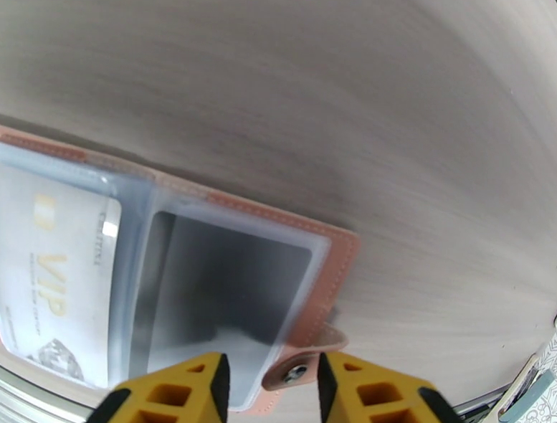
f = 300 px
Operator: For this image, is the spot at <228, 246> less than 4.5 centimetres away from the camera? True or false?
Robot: false
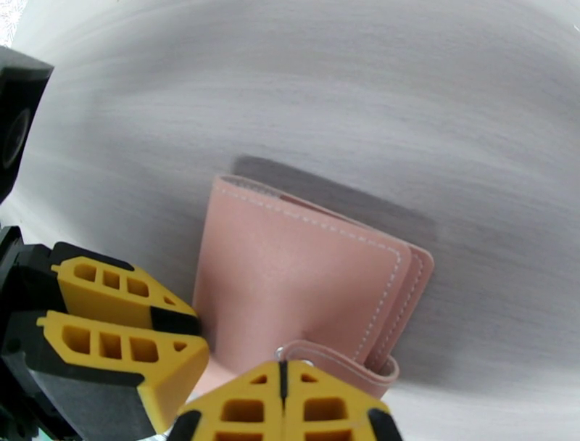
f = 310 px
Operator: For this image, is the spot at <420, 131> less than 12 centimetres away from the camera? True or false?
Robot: true
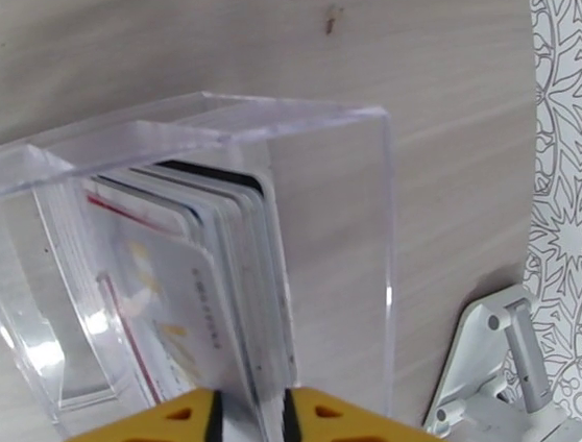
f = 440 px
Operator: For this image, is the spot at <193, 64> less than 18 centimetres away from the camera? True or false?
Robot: true
